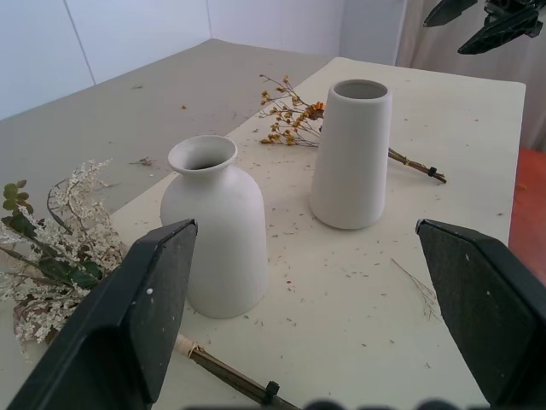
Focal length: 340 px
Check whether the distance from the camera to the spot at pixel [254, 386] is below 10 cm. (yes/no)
no
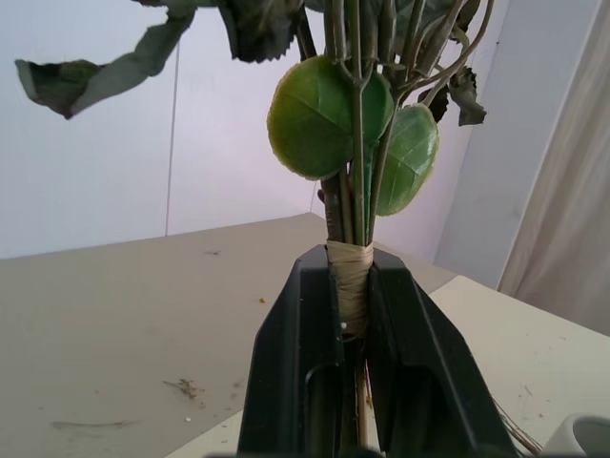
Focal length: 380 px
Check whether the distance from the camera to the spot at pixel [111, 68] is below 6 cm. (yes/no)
no
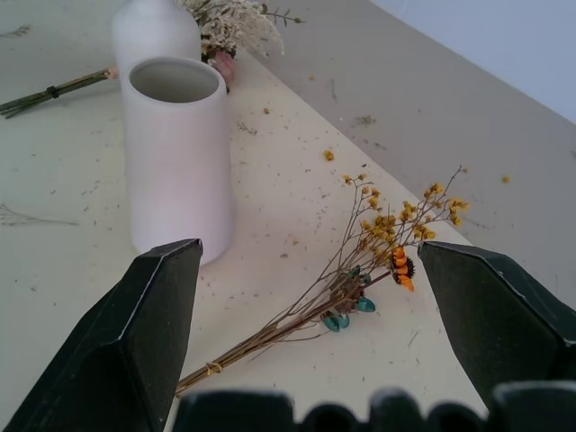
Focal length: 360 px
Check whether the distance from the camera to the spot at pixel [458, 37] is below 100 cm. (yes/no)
yes
